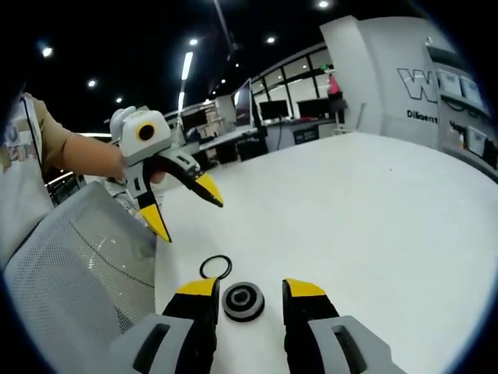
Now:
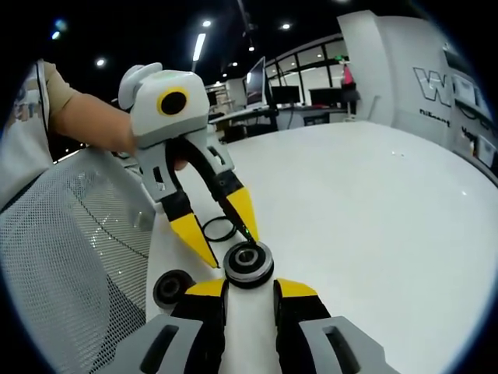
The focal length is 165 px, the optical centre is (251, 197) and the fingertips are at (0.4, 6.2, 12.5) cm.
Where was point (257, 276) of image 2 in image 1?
[250, 313]
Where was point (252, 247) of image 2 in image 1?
[245, 288]
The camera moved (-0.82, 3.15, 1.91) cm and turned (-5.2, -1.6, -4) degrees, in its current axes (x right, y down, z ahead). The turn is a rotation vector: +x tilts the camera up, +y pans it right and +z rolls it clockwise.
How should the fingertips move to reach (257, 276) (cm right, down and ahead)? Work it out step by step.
Match in image 1: (250, 313)
Lens distortion: too large to triangulate
Depth ≈ 11.6 cm
Right of the camera ≈ 0.4 cm
Down from the camera ≈ 6.0 cm
Offset = (right, down, depth) - fingertips = (0.4, 6.0, 11.6) - (0.4, 6.2, 12.5) = (0.0, -0.2, -0.9) cm
Would closing now pinch that exact spot? yes
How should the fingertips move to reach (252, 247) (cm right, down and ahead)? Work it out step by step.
Match in image 1: (245, 288)
Lens distortion: too large to triangulate
Depth ≈ 13.5 cm
Right of the camera = (x - centre x) * depth / focal length = (252 - 251) * 13.5 / 165 = 0.1 cm
Down from the camera = (y - centre y) * depth / focal length = (247 - 197) * 13.5 / 165 = 4.1 cm
Offset = (right, down, depth) - fingertips = (0.1, 4.1, 13.5) - (0.4, 6.2, 12.5) = (-0.3, -2.1, 1.0) cm
Would closing now pinch that exact spot? no
